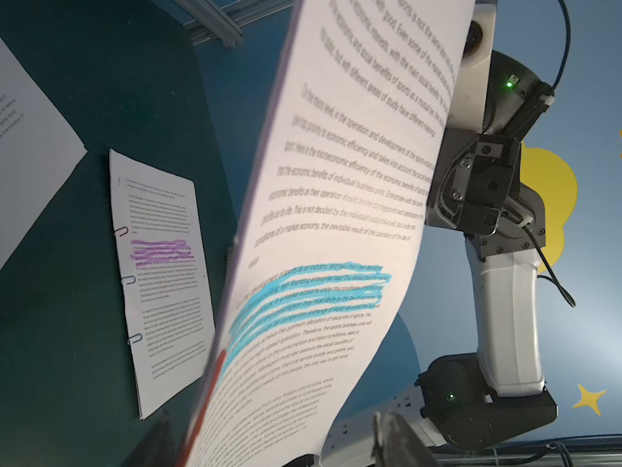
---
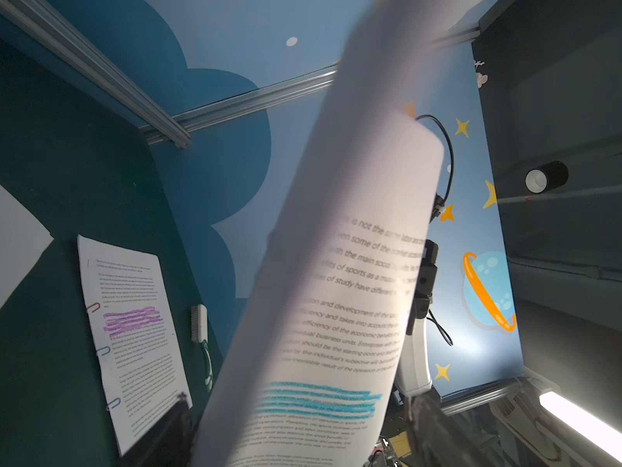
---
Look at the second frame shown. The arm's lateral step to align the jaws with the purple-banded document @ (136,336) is 26.3 cm to the left.
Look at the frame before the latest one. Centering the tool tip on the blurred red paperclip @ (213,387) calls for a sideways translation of 1.5 cm to the left.
